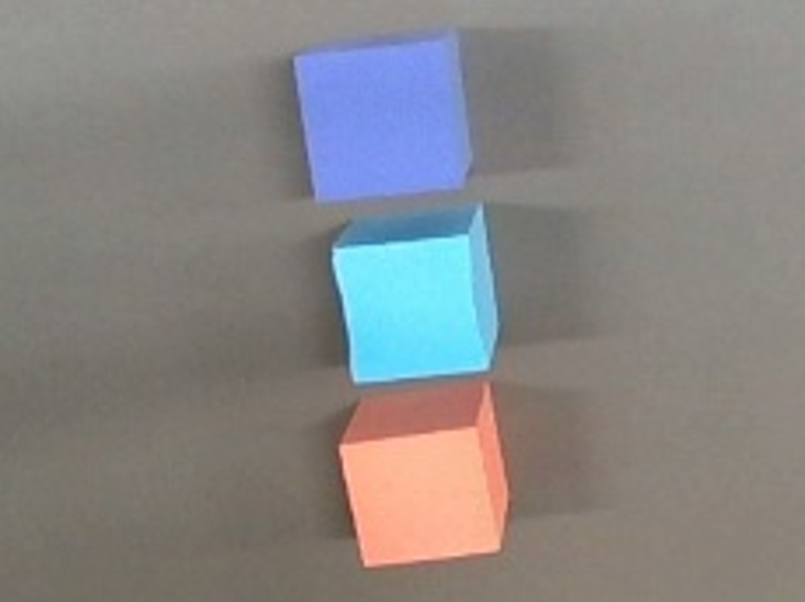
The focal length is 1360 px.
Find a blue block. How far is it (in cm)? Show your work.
Position in the image: (418, 288)
Opposite edges: (346, 306), (492, 286)
Size in the image = √((492 − 346)² + (306 − 286)²) = 147 px
True size ≈ 6.3 cm
Distance = focal length × true size / size in the image = 1360 × 6.3 / 147 = 58.3 cm
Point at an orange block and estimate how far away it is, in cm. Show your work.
Position in the image: (425, 463)
Opposite edges: (348, 484), (500, 463)
Size in the image = √((500 − 348)² + (484 − 463)²) = 153 px
True size ≈ 6.7 cm
Distance = focal length × true size / size in the image = 1360 × 6.7 / 153 = 59.6 cm
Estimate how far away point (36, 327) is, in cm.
64.1
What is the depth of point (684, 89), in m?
0.596
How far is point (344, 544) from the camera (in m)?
0.672
